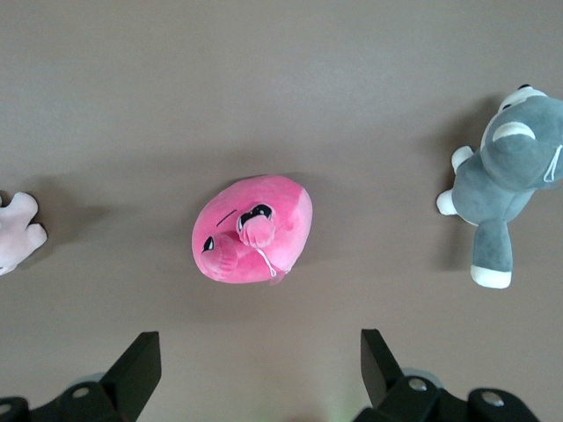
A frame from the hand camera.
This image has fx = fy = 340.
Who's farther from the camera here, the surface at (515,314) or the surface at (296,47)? The surface at (515,314)
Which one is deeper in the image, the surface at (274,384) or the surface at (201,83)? The surface at (274,384)
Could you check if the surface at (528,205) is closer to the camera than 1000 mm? Yep
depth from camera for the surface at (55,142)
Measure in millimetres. 545 mm
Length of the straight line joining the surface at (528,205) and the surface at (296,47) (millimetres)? 458 mm
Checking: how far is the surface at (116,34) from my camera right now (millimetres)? 502 mm
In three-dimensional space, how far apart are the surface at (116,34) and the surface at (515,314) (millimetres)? 820 mm
